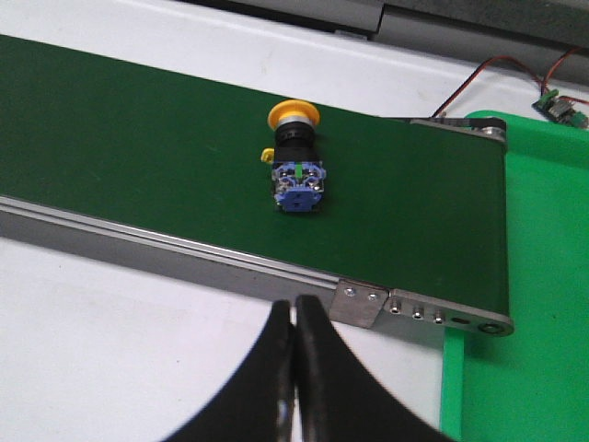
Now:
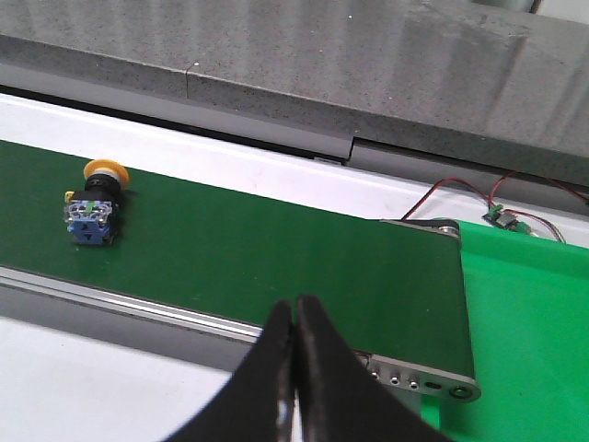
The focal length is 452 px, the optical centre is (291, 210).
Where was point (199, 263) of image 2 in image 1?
[197, 181]
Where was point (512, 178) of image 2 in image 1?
[574, 55]
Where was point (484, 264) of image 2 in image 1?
[529, 165]
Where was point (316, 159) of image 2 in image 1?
[337, 33]
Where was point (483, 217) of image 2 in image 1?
[533, 106]
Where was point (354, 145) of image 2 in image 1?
[385, 13]
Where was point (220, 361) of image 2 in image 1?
[228, 283]
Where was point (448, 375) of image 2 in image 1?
[480, 312]
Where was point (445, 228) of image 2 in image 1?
[490, 130]
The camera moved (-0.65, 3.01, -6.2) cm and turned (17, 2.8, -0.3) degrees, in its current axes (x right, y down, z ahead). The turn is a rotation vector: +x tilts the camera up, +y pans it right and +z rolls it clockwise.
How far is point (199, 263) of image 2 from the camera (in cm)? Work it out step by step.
In image 1: (197, 181)
Lens distortion: small
Corrected for the turn = (197, 181) rotated by (-17, -2.8, 0.3) degrees = (171, 317)
Parallax in y = 317 - 263 = 54 px
Pixels from centre = 317 - 210 = 107 px
Depth = (focal length × move down - pixels from centre × move ahead) / parallax = (452 × 3.01 - 107 × (-6.2)) / 54 = (1360.52 - (-663.4)) / 54 = 2023.92 / 54 = 37.5 cm
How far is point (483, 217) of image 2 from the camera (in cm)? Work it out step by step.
In image 1: (533, 106)
Lens distortion: small
Corrected for the turn = (533, 106) rotated by (-17, -2.8, 0.3) degrees = (500, 244)
Parallax in y = 244 - 217 = 27 px
Pixels from centre = 244 - 210 = 34 px
Depth = (focal length × move down - pixels from centre × move ahead) / parallax = (452 × 3.01 - 34 × (-6.2)) / 27 = (1360.52 - (-210.8)) / 27 = 1571.32 / 27 = 58.2 cm
